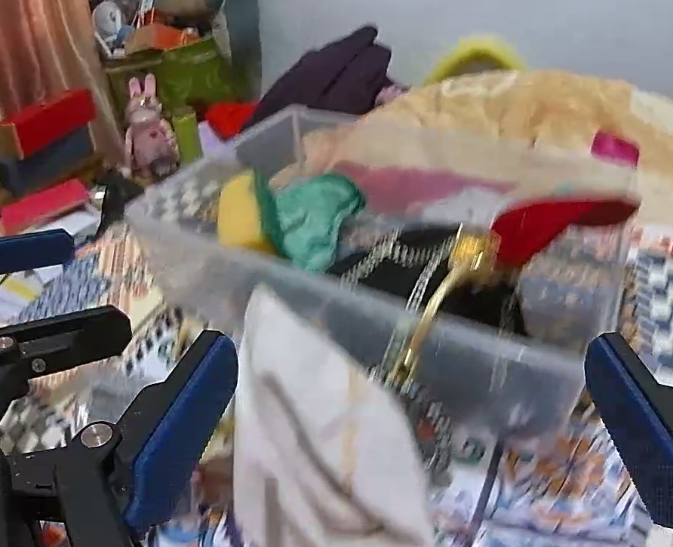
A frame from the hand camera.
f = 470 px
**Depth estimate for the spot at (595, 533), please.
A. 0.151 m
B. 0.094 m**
A

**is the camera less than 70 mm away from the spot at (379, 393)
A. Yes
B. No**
B

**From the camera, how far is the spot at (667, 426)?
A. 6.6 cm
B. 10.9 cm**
A

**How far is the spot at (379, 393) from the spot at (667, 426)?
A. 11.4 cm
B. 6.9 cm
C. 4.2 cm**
A

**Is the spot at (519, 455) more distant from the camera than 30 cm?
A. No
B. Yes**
A

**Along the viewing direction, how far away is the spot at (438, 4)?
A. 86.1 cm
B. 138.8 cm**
B

